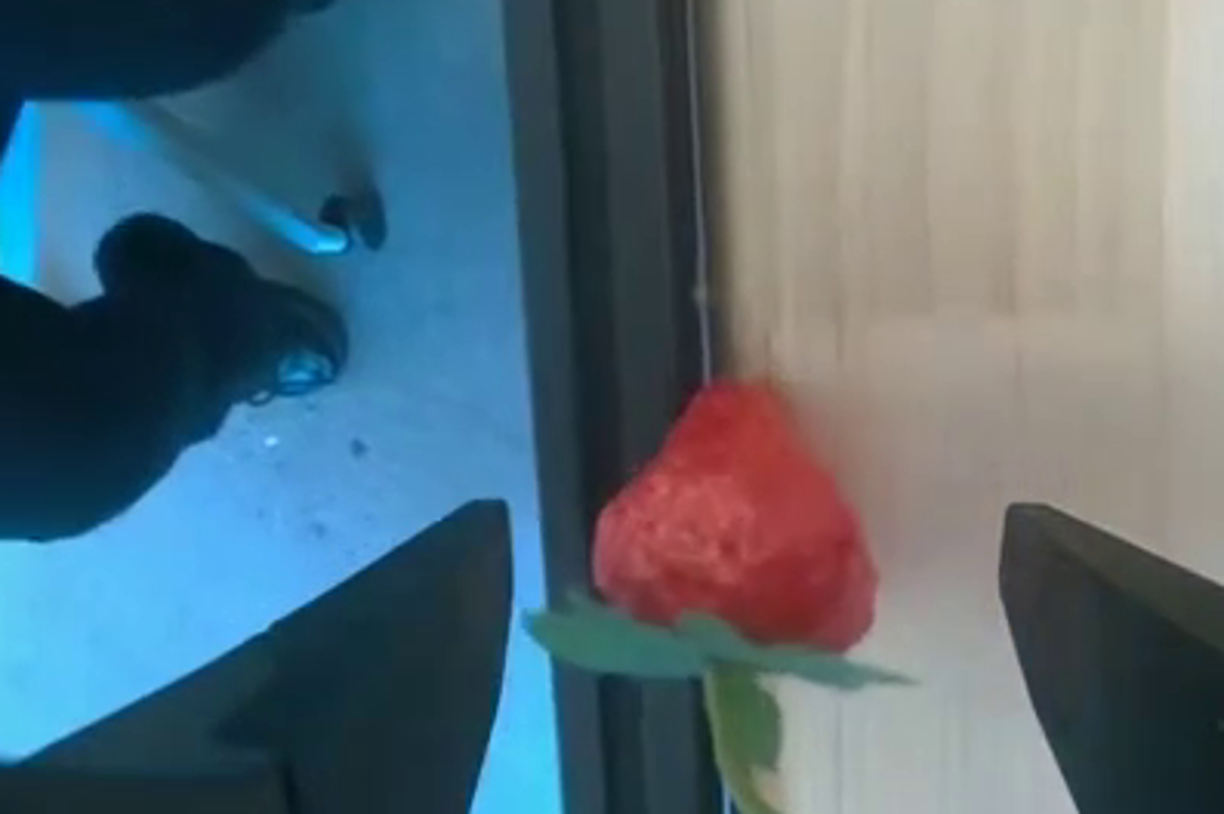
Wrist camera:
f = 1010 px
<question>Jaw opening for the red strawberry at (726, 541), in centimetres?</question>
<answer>2.7</answer>
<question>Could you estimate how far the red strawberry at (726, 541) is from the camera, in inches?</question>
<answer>4.2</answer>
